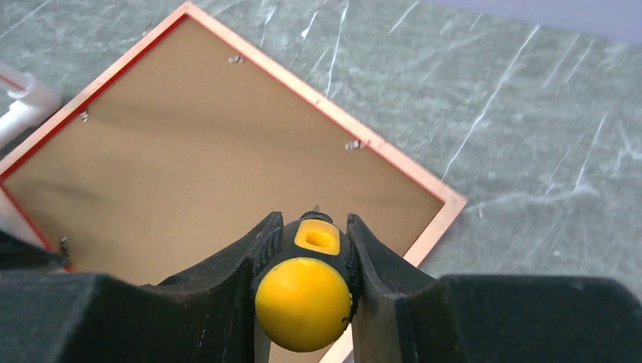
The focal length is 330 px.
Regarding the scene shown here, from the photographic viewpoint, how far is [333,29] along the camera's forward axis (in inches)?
16.75

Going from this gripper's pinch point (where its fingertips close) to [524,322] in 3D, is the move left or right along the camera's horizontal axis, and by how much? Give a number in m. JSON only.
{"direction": "right", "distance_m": 0.024}

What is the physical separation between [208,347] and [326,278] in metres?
0.035

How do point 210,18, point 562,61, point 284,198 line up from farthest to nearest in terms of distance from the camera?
point 210,18, point 562,61, point 284,198

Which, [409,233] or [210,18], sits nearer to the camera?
[409,233]

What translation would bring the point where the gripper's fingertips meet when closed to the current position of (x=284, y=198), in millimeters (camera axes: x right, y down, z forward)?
(-39, 1, 198)

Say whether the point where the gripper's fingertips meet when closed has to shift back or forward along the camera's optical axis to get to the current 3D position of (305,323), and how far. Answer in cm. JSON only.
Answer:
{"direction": "back", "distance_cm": 6.7}

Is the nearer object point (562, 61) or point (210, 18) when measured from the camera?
point (562, 61)

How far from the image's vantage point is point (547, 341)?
30mm

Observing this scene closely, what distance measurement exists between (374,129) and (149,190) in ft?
0.858

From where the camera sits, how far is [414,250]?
0.310m

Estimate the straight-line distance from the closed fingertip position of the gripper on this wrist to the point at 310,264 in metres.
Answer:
0.060

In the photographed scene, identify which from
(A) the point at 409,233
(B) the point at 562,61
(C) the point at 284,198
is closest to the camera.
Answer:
(A) the point at 409,233

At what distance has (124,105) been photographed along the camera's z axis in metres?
0.405

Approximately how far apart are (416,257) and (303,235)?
0.230 m

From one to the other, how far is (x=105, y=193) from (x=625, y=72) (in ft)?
1.987

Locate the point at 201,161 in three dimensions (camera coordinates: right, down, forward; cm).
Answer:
(-14.1, -2.1, 37.0)

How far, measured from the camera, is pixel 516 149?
13.88 inches

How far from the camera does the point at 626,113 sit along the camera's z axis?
13.93 inches

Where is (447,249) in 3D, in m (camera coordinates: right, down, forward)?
(0.120, 0.069, 0.327)

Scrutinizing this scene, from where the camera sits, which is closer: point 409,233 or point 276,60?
point 409,233

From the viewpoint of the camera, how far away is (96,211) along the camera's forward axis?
36.3cm

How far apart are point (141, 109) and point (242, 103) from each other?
129 millimetres

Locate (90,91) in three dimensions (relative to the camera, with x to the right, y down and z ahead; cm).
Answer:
(-29.7, -11.2, 40.8)

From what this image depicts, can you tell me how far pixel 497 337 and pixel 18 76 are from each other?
1.701 feet

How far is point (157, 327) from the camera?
0.154 ft

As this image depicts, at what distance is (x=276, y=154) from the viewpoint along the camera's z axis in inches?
14.35
